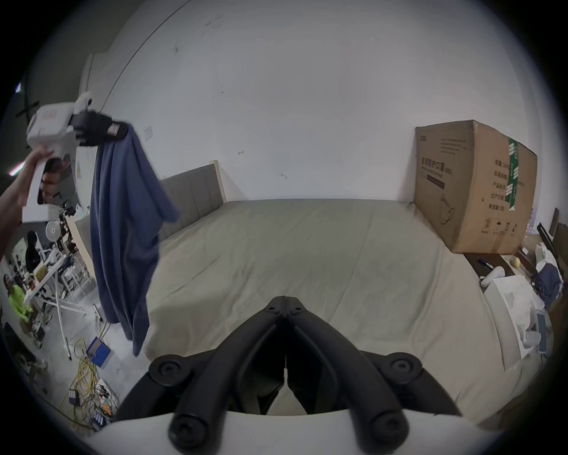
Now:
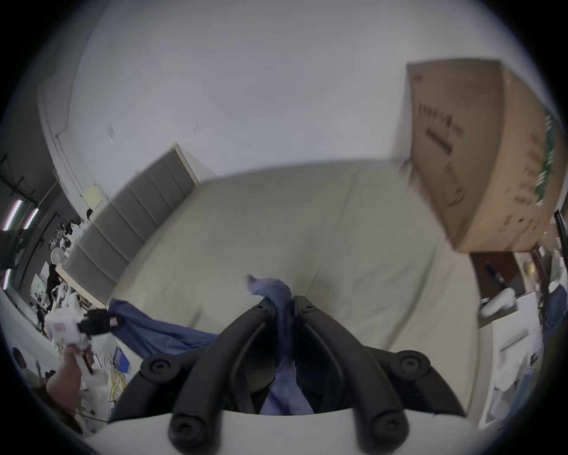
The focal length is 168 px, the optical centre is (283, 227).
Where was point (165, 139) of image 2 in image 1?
[207, 156]
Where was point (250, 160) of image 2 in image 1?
[282, 190]
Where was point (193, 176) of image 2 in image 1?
[223, 195]
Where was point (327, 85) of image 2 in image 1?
[357, 138]
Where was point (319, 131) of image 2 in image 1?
[346, 174]
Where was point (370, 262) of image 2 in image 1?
[395, 257]
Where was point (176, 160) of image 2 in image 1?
[213, 176]
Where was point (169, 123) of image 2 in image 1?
[214, 140]
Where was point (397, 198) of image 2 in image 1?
[406, 224]
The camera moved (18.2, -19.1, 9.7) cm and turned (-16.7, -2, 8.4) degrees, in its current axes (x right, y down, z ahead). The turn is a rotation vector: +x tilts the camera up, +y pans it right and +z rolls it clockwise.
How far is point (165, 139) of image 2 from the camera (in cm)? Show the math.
In image 1: (207, 156)
Lens distortion: too large to triangulate
Estimated depth ≈ 101.8 cm
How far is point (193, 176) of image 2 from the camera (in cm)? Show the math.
In image 1: (223, 195)
Lens distortion: too large to triangulate
Estimated depth ≈ 121.3 cm
